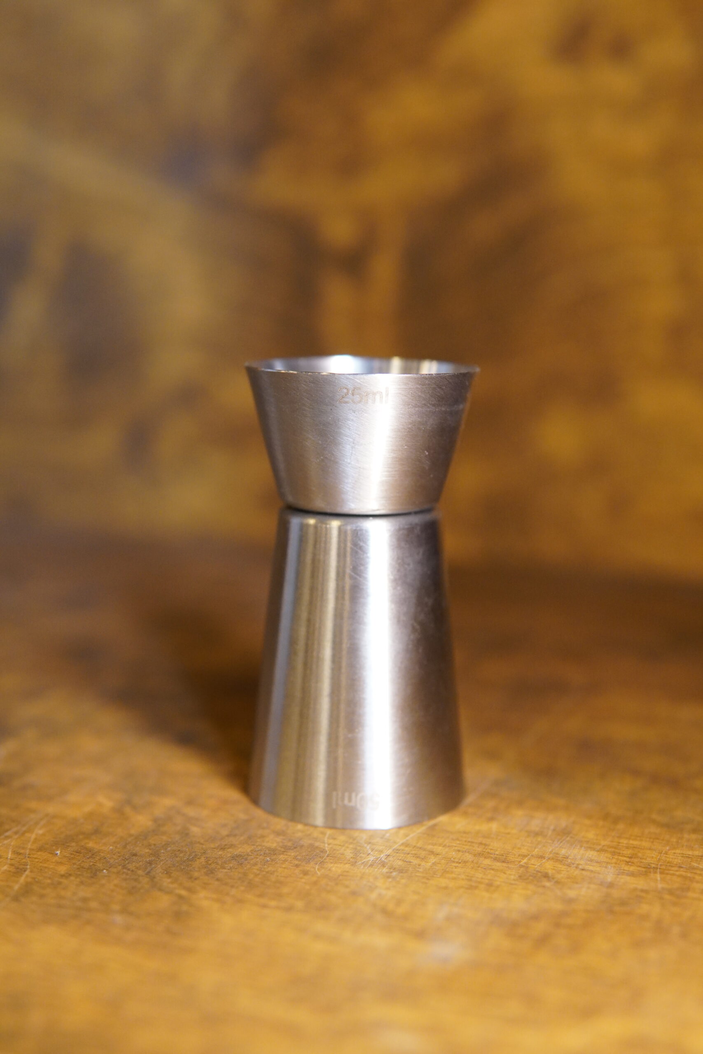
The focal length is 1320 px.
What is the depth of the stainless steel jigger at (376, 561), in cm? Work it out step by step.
Edge pixels: (361, 356), (346, 829)
Physical span ≈ 8.9 cm
Apparent span = sqrt((361 - 346)^2 + (829 - 356)^2) = 473 px
Depth = focal length * physical span / apparent span = 1320 * 8.9 / 473 = 24.8 cm
